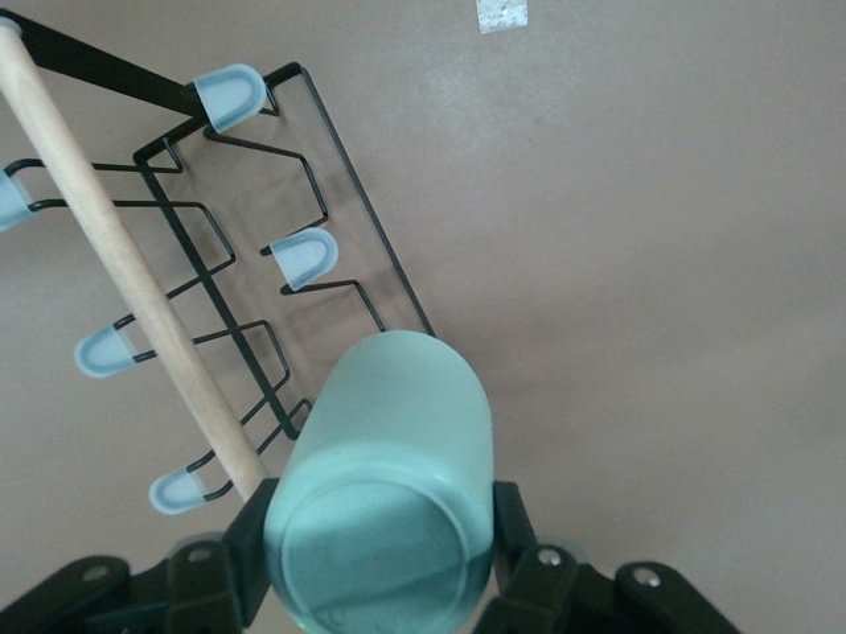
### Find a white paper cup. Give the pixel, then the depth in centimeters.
not found

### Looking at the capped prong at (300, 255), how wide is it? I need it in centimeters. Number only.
2.5

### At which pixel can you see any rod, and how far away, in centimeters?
(124, 264), 18.4 centimetres

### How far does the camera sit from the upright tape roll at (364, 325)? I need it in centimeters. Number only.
not in frame

